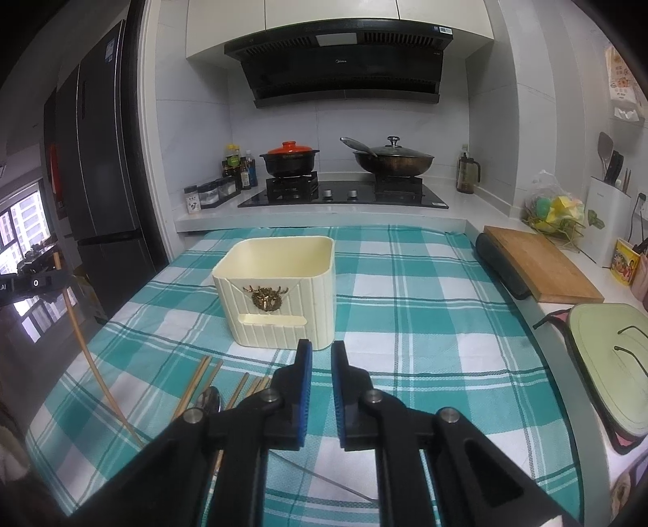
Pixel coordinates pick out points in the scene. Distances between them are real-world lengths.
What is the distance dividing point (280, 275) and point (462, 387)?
0.340 m

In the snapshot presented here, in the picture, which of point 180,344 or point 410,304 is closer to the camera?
point 180,344

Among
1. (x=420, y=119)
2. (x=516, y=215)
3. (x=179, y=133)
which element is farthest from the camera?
(x=420, y=119)

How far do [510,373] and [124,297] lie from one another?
159.8 cm

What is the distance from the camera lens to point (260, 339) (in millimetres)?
351

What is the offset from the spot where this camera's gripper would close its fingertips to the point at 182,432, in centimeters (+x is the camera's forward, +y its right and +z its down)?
(-7.7, -3.9, 0.6)

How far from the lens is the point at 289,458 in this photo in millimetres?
216

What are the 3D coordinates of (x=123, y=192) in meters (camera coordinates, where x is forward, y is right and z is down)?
(0.735, -0.804, -0.359)

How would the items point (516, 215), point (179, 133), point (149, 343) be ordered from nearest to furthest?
1. point (149, 343)
2. point (516, 215)
3. point (179, 133)

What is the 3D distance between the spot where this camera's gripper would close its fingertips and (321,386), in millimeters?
197

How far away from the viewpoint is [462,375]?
0.922 ft

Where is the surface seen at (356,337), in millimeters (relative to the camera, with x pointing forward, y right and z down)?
(370, 56, 86)

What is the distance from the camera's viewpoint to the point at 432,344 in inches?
13.32

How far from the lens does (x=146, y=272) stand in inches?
36.37

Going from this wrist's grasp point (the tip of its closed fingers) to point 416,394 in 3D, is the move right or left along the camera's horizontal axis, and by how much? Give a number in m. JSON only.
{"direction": "right", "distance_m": 0.120}

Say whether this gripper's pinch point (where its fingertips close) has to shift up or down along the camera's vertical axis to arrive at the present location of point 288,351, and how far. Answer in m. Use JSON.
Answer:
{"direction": "down", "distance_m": 0.068}

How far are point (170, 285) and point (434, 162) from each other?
48.95 inches

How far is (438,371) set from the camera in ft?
0.975

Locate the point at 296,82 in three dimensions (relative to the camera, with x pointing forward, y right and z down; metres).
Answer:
(0.855, -0.106, -0.892)

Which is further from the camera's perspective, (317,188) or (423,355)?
(317,188)

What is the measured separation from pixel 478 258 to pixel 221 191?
1.000 meters

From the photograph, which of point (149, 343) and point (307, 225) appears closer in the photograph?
point (149, 343)

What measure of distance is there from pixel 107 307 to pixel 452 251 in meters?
1.924

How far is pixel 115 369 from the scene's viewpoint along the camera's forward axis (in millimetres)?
306

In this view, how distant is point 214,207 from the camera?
36.16 inches

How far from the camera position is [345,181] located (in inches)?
44.36

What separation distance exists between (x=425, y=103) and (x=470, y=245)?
2.704 ft
